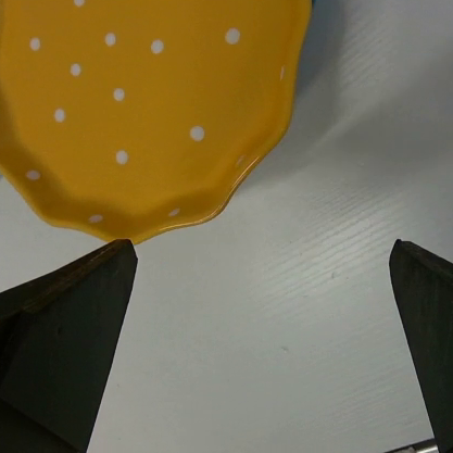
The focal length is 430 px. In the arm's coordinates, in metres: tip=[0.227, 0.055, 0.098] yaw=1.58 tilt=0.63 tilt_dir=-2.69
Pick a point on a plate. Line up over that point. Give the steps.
Plate: at (129, 57)
Where the gripper would land: (314, 179)
Error right in the image ≈ -0.087 m
Error up in the image ≈ 0.067 m
Image right, in the arm's axes = (cos(yaw), sin(yaw)) = (cos(1.58), sin(1.58)) = (-0.009, 1.000)
Image up, in the arm's axes = (-sin(yaw), cos(yaw)) = (-1.000, -0.009)
Move = error right × image right + error up × image up = -0.087 × (-0.009, 1.000) + 0.067 × (-1.000, -0.009) = (-0.066, -0.088) m
New position = tip + move = (0.227, 0.055) + (-0.066, -0.088) = (0.161, -0.033) m
Distance to move = √((-0.066)² + (-0.088)²) = 0.110 m
Lined up already (within 0.02 m)? 0.110 ≥ 0.02, so no
